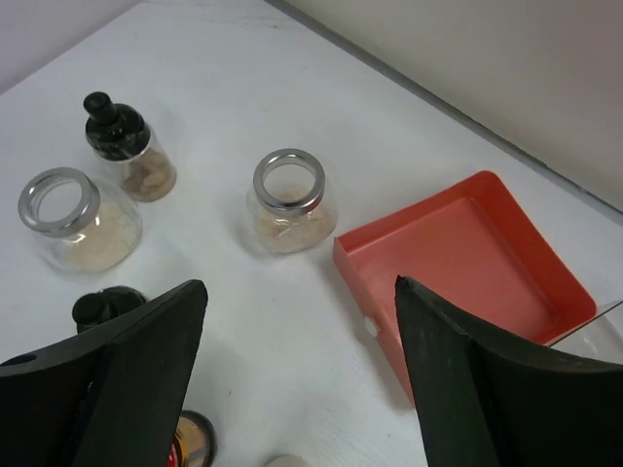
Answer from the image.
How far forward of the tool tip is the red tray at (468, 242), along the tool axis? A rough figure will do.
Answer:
Around 201 mm
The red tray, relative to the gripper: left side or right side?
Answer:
Right
